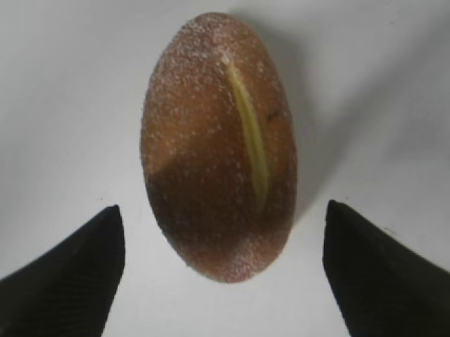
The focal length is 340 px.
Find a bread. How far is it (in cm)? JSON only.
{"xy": [219, 143], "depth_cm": 11.9}
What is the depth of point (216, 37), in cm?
12.7
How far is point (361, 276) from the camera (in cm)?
9.3
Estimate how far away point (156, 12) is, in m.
0.19
